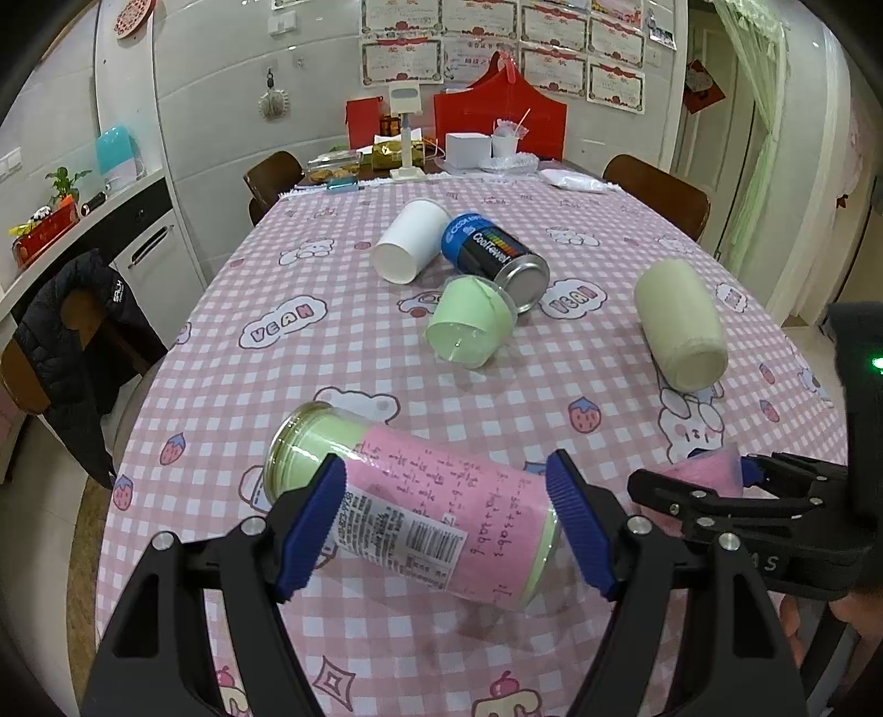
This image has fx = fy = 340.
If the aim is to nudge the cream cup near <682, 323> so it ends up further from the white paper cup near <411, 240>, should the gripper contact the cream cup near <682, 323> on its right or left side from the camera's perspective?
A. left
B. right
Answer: A
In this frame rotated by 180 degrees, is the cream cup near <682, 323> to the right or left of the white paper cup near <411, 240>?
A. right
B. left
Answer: B
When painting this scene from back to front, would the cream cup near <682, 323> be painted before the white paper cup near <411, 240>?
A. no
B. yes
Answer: A
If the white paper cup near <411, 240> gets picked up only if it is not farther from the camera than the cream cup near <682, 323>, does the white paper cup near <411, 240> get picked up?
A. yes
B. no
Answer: B
